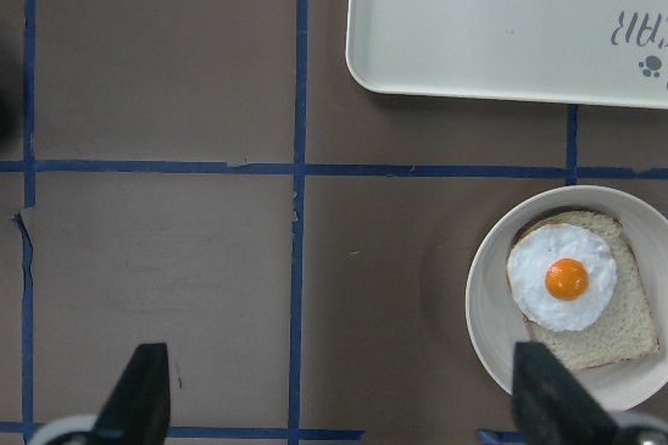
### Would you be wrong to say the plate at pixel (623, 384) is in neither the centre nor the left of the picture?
no

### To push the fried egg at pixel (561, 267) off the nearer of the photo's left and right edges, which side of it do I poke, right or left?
left

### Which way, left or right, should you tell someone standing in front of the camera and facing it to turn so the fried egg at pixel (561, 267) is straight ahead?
left

